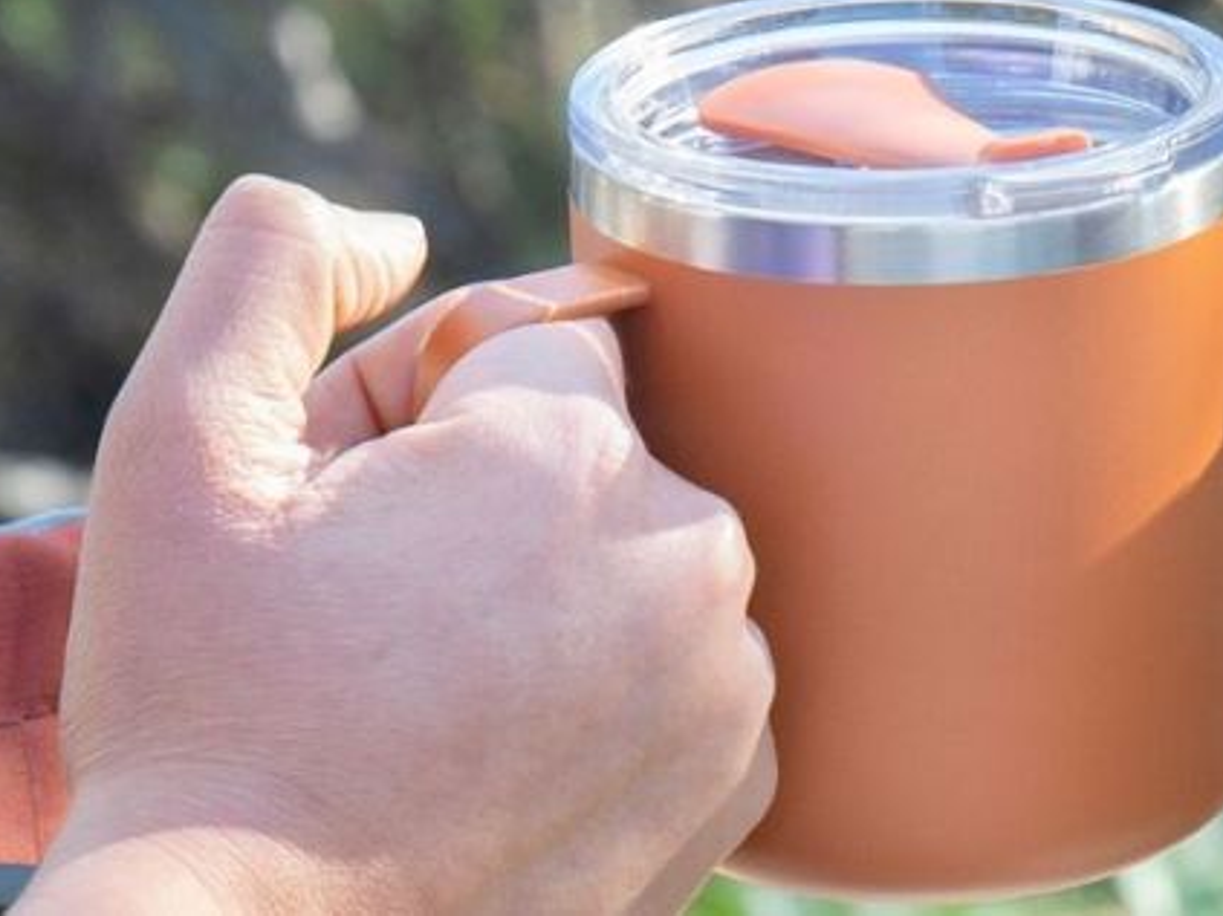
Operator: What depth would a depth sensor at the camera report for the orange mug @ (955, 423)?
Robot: Roughly 25.6 inches
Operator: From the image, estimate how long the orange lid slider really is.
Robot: Roughly 2.0 inches
